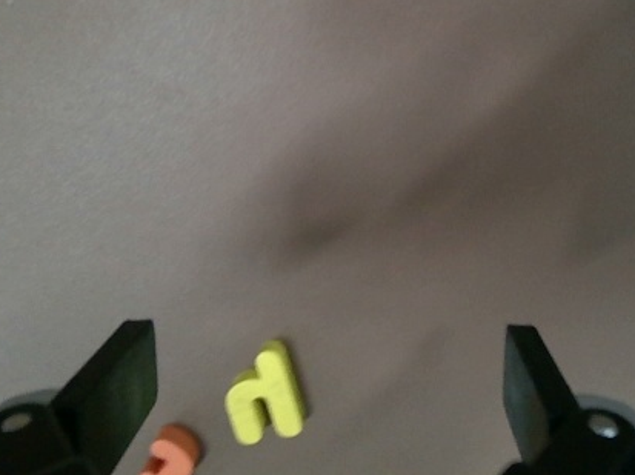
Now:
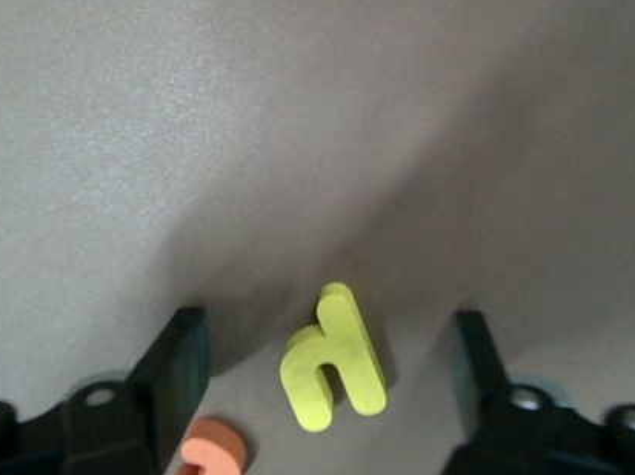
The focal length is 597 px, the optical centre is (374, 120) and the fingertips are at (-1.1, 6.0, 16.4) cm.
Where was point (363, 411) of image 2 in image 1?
[284, 434]
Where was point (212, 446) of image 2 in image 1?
[173, 446]
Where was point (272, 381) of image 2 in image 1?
[222, 404]
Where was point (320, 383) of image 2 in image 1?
[255, 411]
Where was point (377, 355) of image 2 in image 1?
[300, 395]
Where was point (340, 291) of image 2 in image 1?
[275, 347]
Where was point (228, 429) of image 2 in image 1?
[186, 434]
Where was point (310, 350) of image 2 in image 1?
[249, 387]
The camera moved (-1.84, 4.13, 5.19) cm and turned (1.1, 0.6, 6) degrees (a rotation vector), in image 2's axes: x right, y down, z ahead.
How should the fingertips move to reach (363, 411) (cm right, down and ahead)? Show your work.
Same point in image 1: (284, 434)
Lens distortion: small
Without the rotation = (284, 434) rotated by (-1.1, -0.6, -6) degrees = (311, 457)
Disparity in x = 311 - 363 = -52 px
Pixels from centre = 311 - 374 = -63 px
Depth = (focal length · move right - pixels from centre · move ahead) / disparity = (597 · (-1.84) - (-63) · 5.19) / (-52) = (-1098.48 - (-326.97)) / (-52) = -771.51 / (-52) = 14.8 cm
Right of the camera = (x - centre x) · depth / focal length = (363 - 374) · 14.8 / 597 = -0.3 cm
Down from the camera = (y - centre y) · depth / focal length = (411 - 120) · 14.8 / 597 = 7.2 cm
Offset = (right, down, depth) - fingertips = (-0.3, 7.2, 14.8) - (-1.1, 6.0, 16.4) = (0.8, 1.2, -1.6) cm
Would the fingertips close on that exact spot? maybe
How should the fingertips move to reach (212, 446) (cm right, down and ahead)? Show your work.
Same point in image 1: (173, 446)
Lens distortion: small, but the parallax is too slight for a reliable depth
Depth by eye ≈ 14.8 cm
Right of the camera = (x - centre x) · depth / focal length = (212 - 374) · 14.8 / 597 = -4.0 cm
Down from the camera = (y - centre y) · depth / focal length = (446 - 120) · 14.8 / 597 = 8.1 cm
Offset = (right, down, depth) - fingertips = (-4.0, 8.1, 14.8) - (-1.1, 6.0, 16.4) = (-2.9, 2.1, -1.6) cm
Would the fingertips close on that exact spot? no
